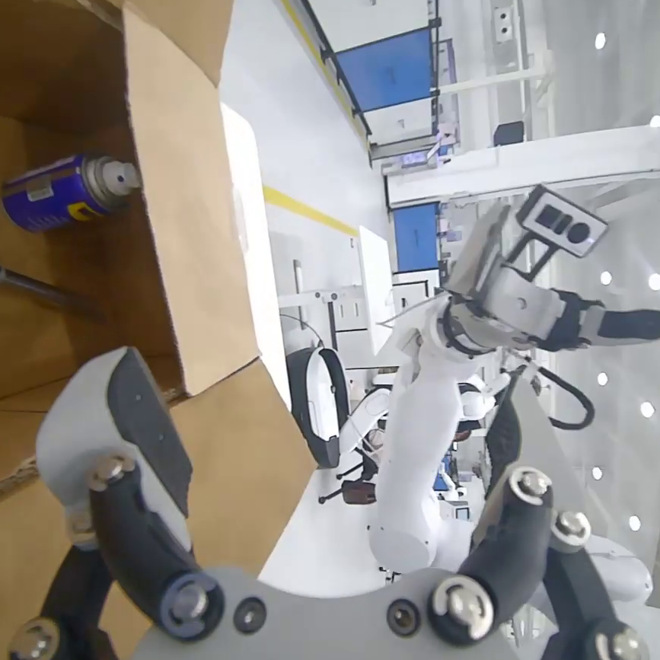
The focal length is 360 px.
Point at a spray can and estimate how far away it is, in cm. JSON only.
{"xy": [52, 200], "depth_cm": 25.2}
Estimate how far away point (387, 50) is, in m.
3.315
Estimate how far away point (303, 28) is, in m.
2.870
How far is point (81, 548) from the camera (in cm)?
7.8
